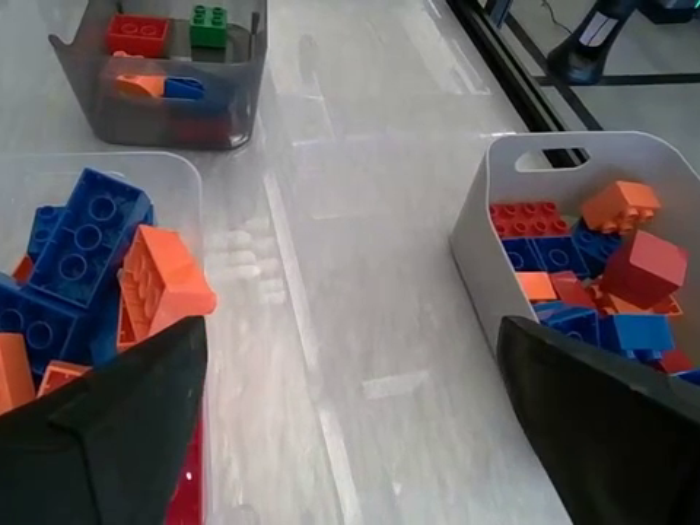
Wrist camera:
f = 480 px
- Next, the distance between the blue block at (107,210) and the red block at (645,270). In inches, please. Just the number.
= 11.9
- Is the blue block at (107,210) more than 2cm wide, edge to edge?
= yes
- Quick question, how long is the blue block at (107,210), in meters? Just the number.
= 0.065
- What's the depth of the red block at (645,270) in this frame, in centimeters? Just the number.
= 27.2
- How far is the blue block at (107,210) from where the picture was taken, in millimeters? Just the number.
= 241
